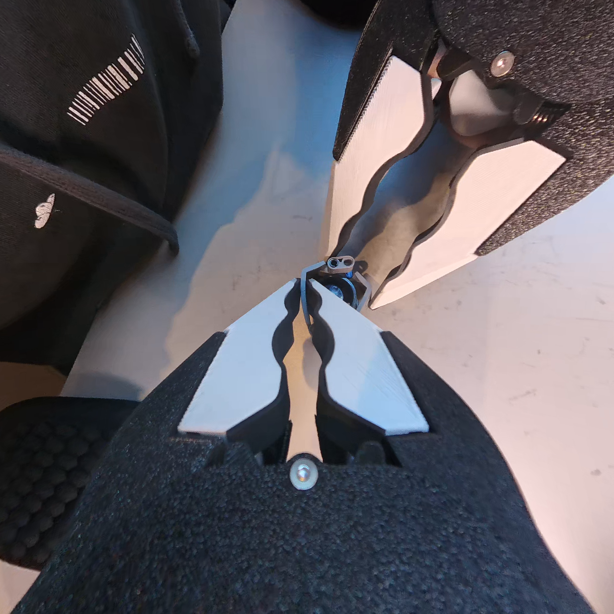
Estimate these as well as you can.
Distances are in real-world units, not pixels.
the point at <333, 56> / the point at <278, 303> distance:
20.5 cm
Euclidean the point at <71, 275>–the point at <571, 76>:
27.2 cm
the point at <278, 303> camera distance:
11.1 cm
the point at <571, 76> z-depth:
7.5 cm
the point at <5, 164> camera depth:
11.2 cm
